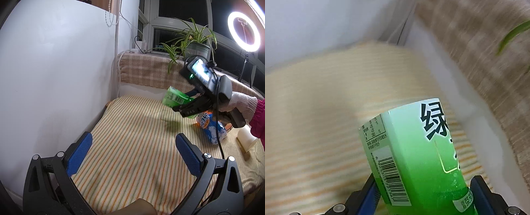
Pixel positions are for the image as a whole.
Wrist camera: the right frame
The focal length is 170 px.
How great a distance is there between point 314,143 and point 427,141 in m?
0.146

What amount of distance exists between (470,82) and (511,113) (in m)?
0.070

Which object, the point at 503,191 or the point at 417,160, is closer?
the point at 417,160

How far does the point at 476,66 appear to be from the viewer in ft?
0.637

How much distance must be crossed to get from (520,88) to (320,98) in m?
0.245

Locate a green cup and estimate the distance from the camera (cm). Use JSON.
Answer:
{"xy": [423, 174], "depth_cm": 8.3}

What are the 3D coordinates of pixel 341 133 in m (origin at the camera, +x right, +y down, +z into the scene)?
(-0.068, 0.029, 0.192)

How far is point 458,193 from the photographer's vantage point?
83 millimetres

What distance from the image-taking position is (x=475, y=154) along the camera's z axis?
225 mm

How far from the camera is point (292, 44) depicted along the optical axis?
26.1 cm

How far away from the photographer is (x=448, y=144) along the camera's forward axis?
9.1 centimetres

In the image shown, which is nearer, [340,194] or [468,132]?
[340,194]

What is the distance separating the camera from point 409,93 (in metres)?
0.256

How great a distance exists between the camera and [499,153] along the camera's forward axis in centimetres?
18.8

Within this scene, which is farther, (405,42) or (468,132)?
(405,42)

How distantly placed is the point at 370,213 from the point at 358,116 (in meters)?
0.141

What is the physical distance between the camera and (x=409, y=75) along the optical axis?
0.279 m

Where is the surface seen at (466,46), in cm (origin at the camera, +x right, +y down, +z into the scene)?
(8.9, -8.6, 20.2)
